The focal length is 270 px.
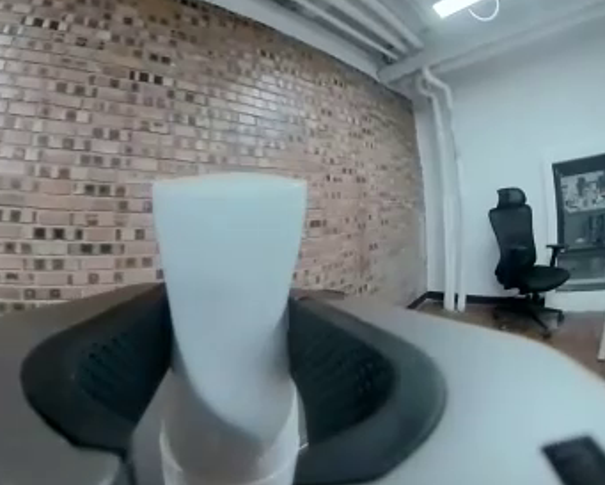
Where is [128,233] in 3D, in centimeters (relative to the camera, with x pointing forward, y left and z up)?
(98.5, 70.8, -0.2)

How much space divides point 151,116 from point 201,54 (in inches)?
18.71

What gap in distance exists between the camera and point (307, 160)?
1.717 metres

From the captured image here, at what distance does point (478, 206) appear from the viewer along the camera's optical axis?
2671 mm

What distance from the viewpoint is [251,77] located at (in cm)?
133.6

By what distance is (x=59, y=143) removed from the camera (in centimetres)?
71.8

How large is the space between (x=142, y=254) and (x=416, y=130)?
10.542 feet

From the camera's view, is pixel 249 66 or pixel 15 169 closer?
pixel 15 169

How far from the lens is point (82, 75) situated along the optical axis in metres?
0.714

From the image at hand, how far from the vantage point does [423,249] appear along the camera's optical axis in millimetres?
3169

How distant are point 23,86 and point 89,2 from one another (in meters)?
0.533

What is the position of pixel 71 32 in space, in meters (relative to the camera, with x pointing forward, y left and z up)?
(0.624, 0.968, 0.836)

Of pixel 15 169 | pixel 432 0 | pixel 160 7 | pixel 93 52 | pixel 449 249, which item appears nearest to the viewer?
pixel 15 169

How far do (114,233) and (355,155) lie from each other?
5.928ft

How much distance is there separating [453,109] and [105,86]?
321.1 cm

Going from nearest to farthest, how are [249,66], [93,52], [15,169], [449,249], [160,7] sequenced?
[15,169] → [93,52] → [160,7] → [249,66] → [449,249]

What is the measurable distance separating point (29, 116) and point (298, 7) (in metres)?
1.993

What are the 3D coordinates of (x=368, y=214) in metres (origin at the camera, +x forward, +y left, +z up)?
(2.268, -0.539, 0.216)

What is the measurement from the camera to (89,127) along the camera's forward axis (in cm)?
79.0

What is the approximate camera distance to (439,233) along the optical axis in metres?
3.105

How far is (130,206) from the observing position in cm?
97.4

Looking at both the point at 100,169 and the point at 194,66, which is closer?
the point at 100,169

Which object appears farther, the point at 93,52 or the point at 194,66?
the point at 194,66
